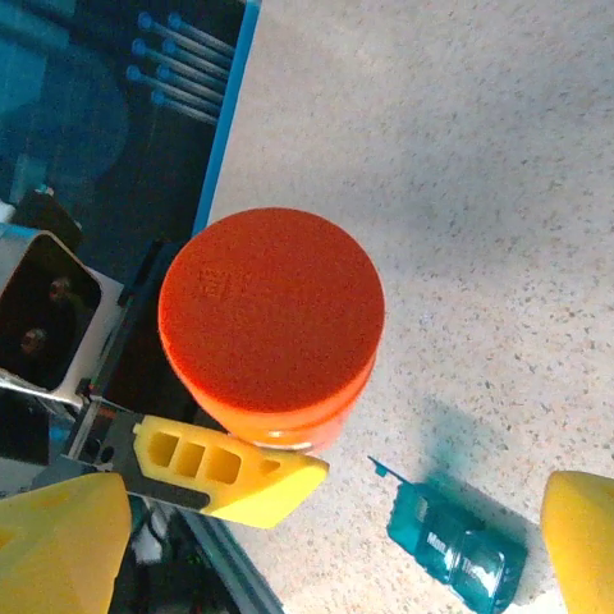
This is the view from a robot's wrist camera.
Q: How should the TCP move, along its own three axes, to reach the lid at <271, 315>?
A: Left 1.3 centimetres, then up 2.6 centimetres, then forward 2.5 centimetres
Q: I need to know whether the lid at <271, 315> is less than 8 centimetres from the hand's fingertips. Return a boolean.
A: True
